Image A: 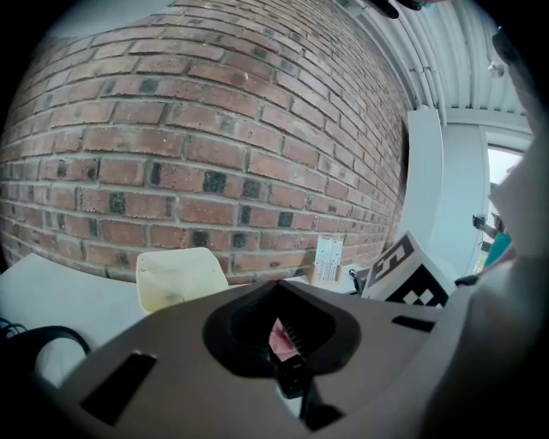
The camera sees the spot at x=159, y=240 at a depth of 20.2 centimetres.
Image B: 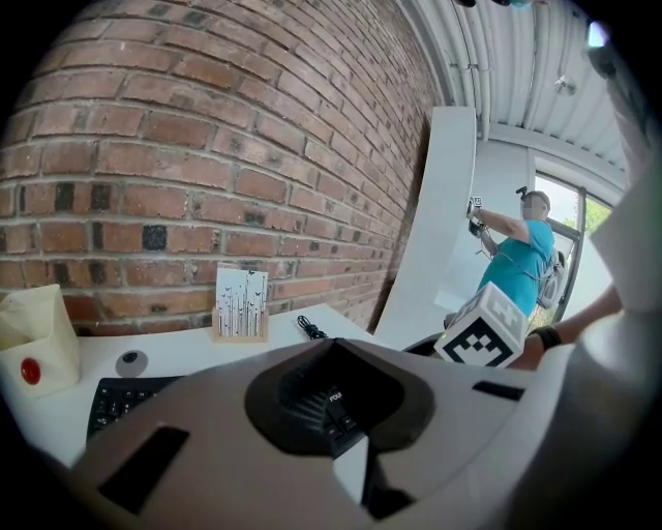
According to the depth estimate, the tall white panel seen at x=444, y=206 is 68.4 centimetres from the camera.
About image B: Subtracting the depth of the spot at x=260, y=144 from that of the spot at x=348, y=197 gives 22.5 centimetres.
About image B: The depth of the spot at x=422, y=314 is 78.2 centimetres.
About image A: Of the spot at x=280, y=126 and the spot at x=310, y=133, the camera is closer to the spot at x=280, y=126.
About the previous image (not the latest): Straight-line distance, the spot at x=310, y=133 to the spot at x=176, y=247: 41.7 centimetres.
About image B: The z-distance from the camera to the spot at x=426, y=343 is 20.8 centimetres.
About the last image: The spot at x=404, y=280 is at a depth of 83.6 centimetres.
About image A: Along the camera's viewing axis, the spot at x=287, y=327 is 8.4 centimetres out.
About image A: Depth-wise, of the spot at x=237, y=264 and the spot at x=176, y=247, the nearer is the spot at x=176, y=247.
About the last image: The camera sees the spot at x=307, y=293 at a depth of 46.6 centimetres.
